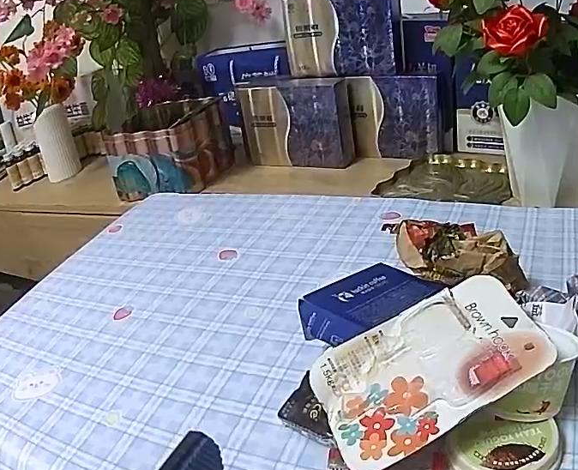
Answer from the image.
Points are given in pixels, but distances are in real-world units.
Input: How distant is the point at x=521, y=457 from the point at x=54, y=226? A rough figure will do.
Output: approx. 1.18 m
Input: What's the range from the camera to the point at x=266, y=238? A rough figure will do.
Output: approx. 0.72 m
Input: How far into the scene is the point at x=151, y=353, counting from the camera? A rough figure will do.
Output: approx. 0.54 m
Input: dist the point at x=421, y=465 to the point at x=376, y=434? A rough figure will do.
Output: approx. 0.04 m
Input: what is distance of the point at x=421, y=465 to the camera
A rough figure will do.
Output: approx. 0.35 m
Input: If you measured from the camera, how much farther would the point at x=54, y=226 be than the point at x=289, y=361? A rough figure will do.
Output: approx. 0.73 m
